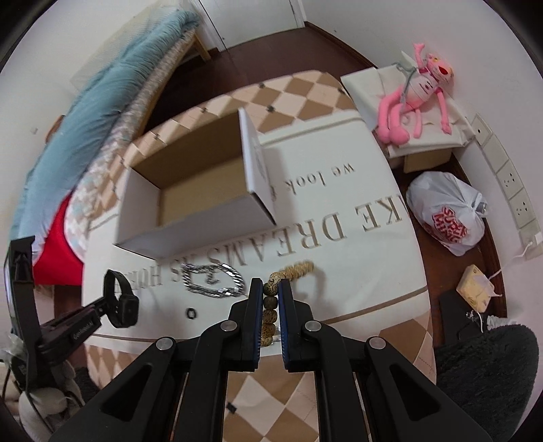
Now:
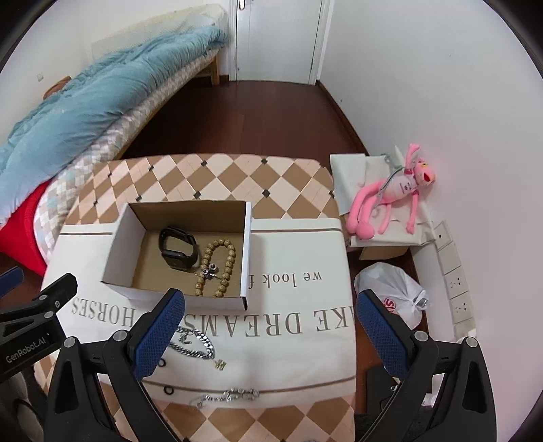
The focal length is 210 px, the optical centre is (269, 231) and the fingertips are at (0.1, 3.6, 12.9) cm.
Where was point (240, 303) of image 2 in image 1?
[258, 210]
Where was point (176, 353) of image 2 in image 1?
[205, 297]
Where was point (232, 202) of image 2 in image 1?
[227, 117]
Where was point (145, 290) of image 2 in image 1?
[157, 229]
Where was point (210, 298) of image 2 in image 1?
[220, 208]
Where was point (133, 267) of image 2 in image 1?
[152, 225]
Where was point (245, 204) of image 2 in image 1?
[238, 112]
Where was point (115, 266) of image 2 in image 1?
[128, 225]
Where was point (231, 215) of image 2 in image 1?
[230, 132]
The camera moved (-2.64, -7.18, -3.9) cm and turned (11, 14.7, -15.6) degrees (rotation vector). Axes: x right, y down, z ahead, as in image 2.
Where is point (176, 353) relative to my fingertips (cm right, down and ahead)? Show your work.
Match in image 1: (205, 297)
Lens distortion: too large to triangulate
Depth by eye ~ 21.5 cm
Right of the camera ~ -11.8 cm
Down from the camera ~ 15.5 cm
Offset = (right, down, depth) - fingertips = (-11.8, 15.5, 21.5) - (0.1, 3.6, 12.9) = (-11.9, 11.9, 8.6) cm
Between the fingers? no
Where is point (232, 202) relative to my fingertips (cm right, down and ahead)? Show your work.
Match in image 1: (227, 117)
Lens distortion: too large to triangulate
Depth by eye ~ 25.7 cm
Right of the camera = (x - centre x) * depth / focal length = (232 - 269) * 25.7 / 210 = -4.5 cm
Down from the camera = (y - centre y) * depth / focal length = (202 - 231) * 25.7 / 210 = -3.5 cm
Offset = (right, down, depth) - fingertips = (-4.5, -3.5, 25.7) - (0.1, 3.6, 12.9) = (-4.6, -7.1, 12.8) cm
Between the fingers? no
